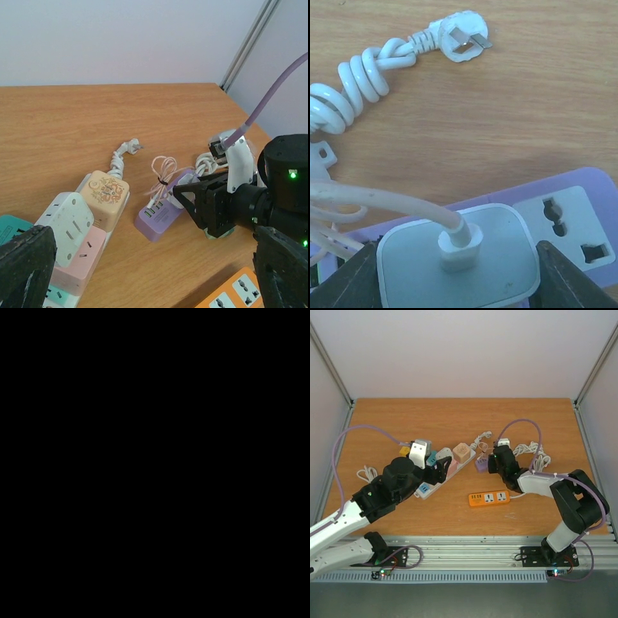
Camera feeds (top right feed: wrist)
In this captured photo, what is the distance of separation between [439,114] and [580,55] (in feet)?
0.344

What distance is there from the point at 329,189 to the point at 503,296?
5.1 centimetres

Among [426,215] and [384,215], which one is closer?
[426,215]

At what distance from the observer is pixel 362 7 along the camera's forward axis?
0.236m

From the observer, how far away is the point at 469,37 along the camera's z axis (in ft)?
0.626

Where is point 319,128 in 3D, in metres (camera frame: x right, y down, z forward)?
(-0.084, -0.015, 0.174)

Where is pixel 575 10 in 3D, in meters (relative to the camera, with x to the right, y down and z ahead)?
(0.083, -0.107, 0.226)

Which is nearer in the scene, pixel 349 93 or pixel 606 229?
pixel 606 229

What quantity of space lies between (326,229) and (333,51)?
0.159 m

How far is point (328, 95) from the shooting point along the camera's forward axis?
0.522ft

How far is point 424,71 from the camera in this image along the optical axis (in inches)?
8.02

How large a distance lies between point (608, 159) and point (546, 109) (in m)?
0.046

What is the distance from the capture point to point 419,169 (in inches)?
6.78

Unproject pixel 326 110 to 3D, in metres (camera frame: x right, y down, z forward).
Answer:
(-0.073, -0.023, 0.159)

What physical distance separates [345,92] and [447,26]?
0.074 m

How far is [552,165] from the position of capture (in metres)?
0.171

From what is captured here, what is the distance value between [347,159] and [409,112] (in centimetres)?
4.7

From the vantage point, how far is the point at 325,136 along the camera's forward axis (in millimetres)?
182

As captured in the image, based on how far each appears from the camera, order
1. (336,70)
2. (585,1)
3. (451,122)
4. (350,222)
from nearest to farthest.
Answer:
(350,222), (451,122), (336,70), (585,1)

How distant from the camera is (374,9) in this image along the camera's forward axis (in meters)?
0.234

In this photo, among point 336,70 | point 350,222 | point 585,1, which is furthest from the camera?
point 585,1

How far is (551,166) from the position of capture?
17.1 centimetres
